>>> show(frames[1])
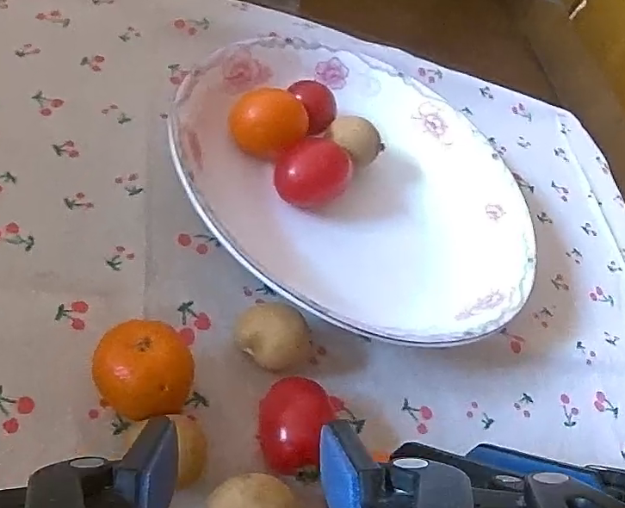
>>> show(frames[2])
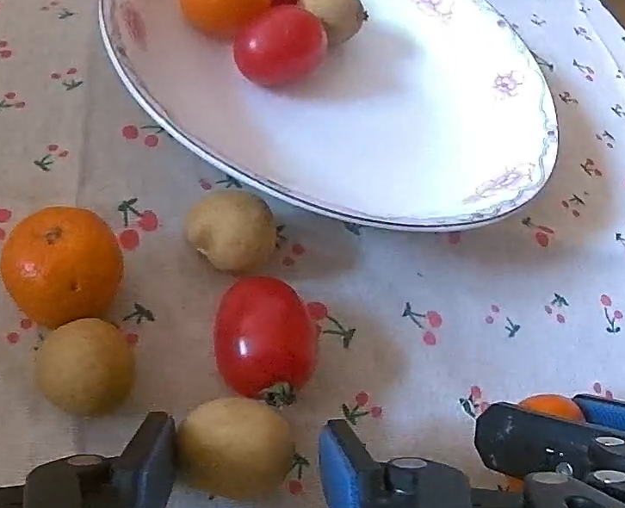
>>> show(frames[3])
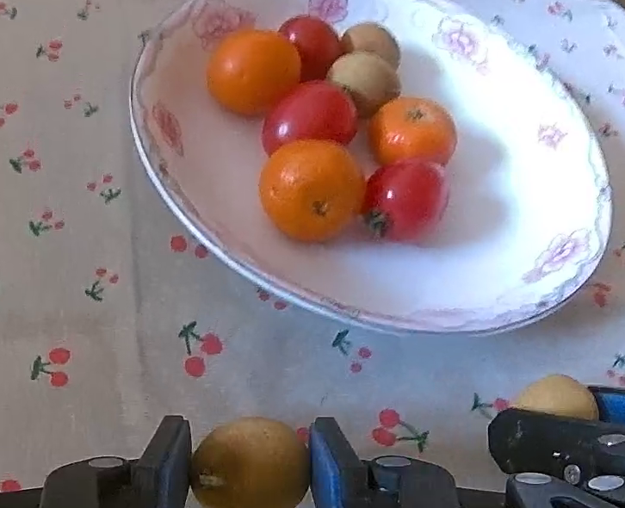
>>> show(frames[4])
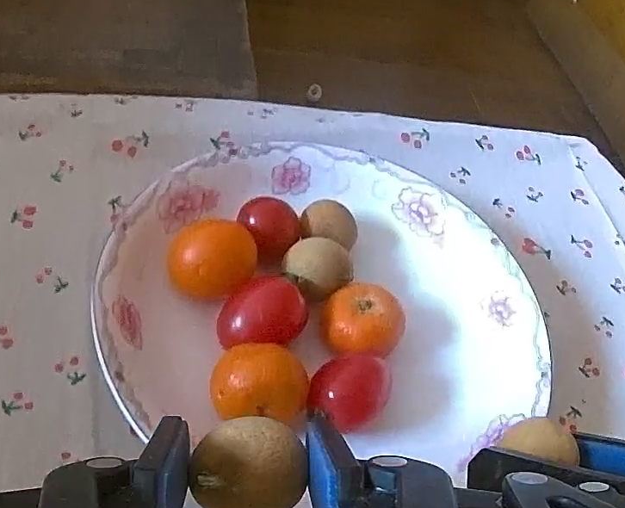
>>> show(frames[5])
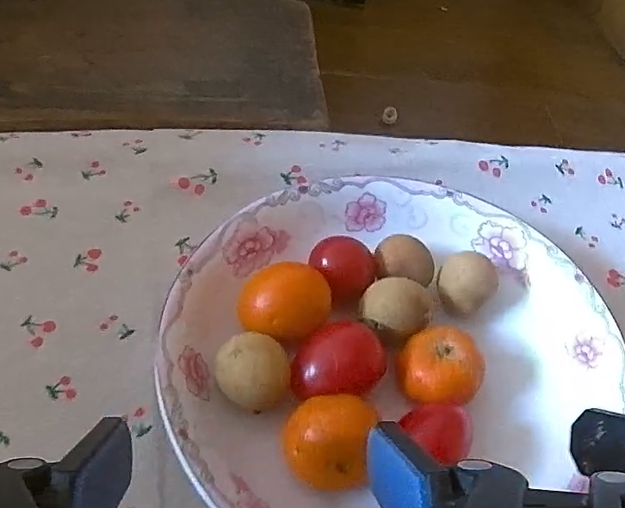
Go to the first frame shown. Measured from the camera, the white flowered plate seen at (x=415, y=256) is 31 cm away.
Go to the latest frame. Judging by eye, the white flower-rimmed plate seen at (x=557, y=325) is 27 cm from the camera.
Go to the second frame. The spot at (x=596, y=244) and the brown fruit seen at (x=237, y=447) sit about 20 cm from each other.
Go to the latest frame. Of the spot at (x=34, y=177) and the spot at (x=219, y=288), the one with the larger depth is the spot at (x=34, y=177).
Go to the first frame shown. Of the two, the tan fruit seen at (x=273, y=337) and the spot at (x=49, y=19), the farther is the spot at (x=49, y=19).
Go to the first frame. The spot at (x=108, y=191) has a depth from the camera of 27 cm.
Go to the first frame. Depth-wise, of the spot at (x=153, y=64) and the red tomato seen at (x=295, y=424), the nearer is the red tomato seen at (x=295, y=424).
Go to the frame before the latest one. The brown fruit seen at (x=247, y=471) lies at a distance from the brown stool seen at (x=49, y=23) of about 35 cm.
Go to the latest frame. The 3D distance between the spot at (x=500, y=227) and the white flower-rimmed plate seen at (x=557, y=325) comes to 5 cm.
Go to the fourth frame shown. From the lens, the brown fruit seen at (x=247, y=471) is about 13 cm away.
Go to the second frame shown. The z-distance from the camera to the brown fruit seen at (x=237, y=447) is 14 cm.
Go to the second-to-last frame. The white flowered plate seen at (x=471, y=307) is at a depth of 29 cm.
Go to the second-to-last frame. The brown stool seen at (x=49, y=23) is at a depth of 38 cm.
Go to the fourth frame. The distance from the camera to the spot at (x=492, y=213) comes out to 36 cm.
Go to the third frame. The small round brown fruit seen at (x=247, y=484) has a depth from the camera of 13 cm.
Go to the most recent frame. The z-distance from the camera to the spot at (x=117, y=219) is 30 cm.
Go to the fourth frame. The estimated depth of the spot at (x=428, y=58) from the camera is 95 cm.
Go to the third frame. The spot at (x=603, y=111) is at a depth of 32 cm.
